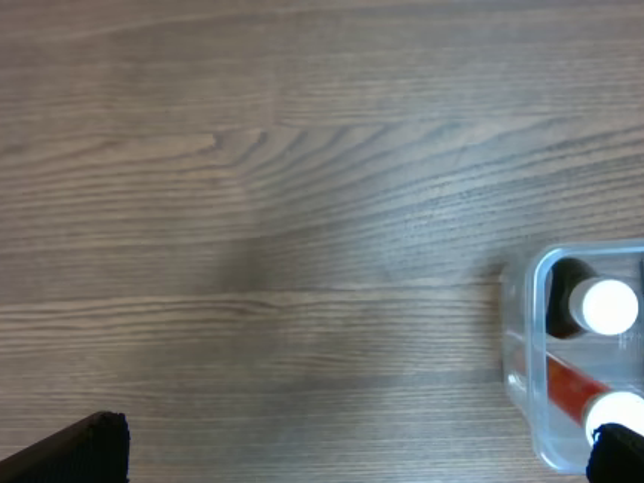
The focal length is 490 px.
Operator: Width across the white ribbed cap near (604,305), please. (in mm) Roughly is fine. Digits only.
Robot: 35
